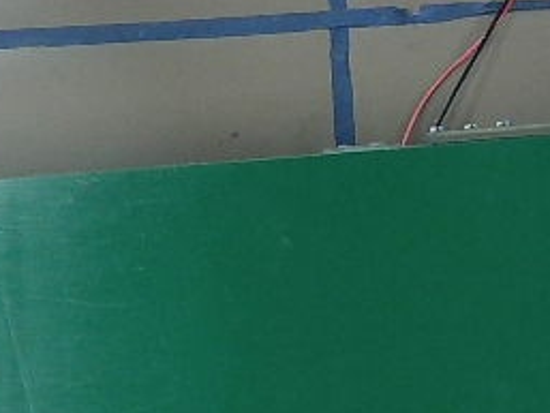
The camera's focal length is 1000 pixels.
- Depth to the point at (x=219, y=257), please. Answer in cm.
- ~41.8 centimeters
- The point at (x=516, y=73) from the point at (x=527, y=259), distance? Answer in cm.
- ~12.8 centimeters
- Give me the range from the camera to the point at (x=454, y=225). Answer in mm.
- ~416 millimeters
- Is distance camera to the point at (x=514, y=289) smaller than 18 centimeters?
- no
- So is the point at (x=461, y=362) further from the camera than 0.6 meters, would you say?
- no
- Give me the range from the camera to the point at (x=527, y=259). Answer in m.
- ~0.413 meters
